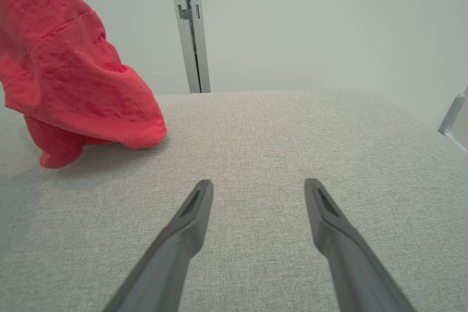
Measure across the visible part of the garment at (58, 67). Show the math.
Physical span ≈ 10.4 cm
Edges: (5, 100), (105, 39)
Span in pixels = √((105 - 5)² + (100 - 39)²) = 117 px
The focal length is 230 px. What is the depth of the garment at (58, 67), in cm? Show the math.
Depth = focal length · physical span / span in pixels = 230 · 10.4 / 117 = 20.4 cm
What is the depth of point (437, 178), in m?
0.28
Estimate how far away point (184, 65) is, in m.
0.78
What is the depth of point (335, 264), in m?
0.07
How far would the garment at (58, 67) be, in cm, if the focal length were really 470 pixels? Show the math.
Depth = focal length · physical span / span in pixels = 470 · 10.4 / 117 = 41.8 cm
